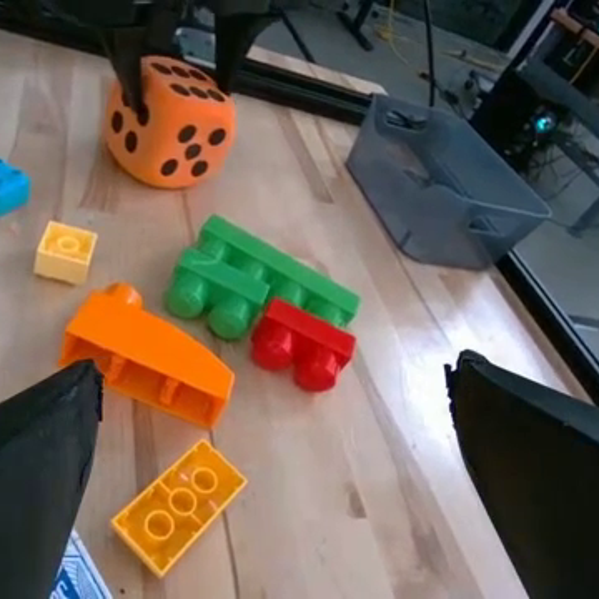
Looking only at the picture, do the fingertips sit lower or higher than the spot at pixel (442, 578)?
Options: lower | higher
higher
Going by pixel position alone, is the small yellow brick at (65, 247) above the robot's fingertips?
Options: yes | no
yes
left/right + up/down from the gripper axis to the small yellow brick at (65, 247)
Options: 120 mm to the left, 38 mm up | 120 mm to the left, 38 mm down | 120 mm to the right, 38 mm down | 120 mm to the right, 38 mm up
120 mm to the left, 38 mm down
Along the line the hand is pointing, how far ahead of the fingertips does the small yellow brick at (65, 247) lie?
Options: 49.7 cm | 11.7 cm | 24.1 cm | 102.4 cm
24.1 cm
